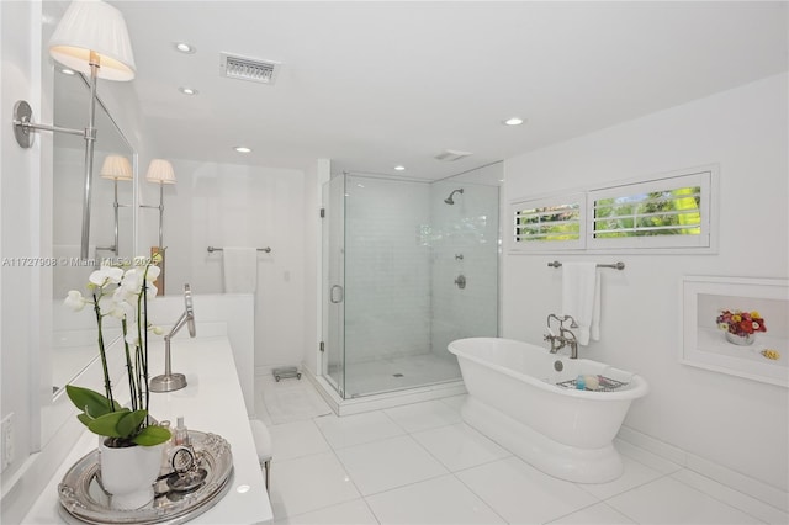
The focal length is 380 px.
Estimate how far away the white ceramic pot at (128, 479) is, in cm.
90.5
